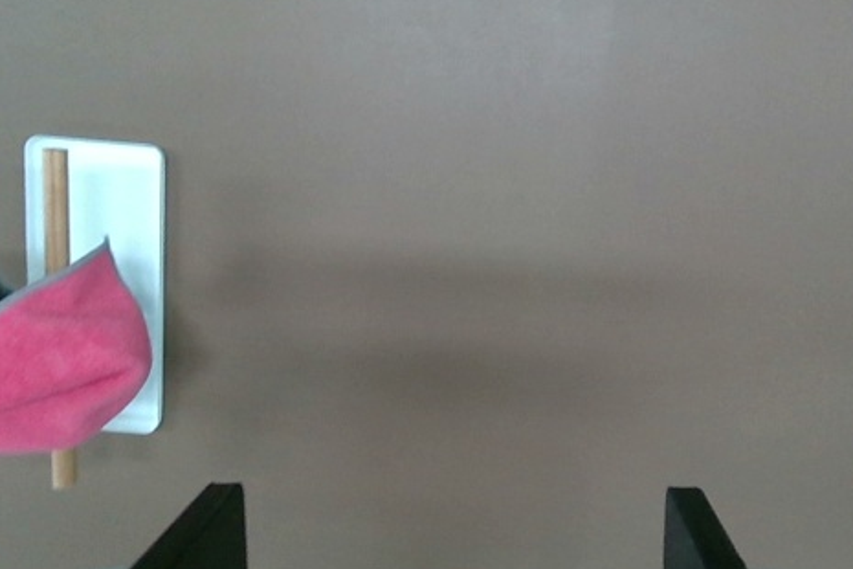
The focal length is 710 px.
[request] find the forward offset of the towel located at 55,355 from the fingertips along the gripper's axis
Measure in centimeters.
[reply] 28.7 centimetres forward.
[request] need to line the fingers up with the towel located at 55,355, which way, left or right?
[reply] Going by the photo, left.
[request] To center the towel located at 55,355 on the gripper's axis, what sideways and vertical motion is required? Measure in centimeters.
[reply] The gripper should go 28.0 centimetres left and 4.4 centimetres down.
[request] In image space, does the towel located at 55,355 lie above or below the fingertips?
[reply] The towel located at 55,355 appears above the fingertips in the photo.
